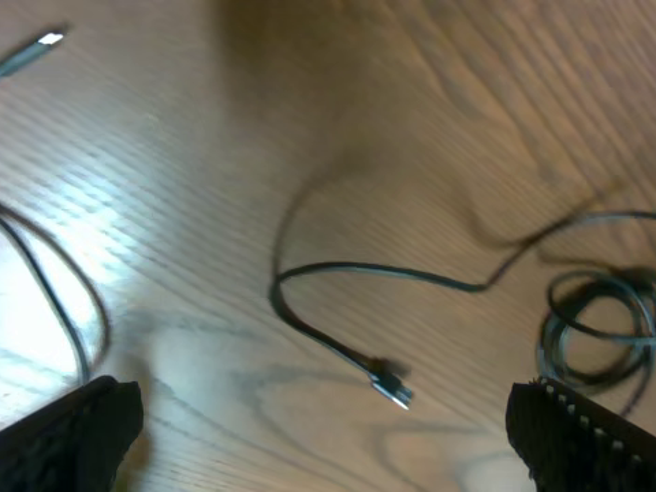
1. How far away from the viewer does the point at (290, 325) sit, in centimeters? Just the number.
28.2
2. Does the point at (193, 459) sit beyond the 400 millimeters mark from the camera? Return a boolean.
false
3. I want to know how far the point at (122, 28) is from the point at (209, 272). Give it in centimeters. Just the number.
13.0
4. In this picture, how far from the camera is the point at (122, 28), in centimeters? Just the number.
20.2
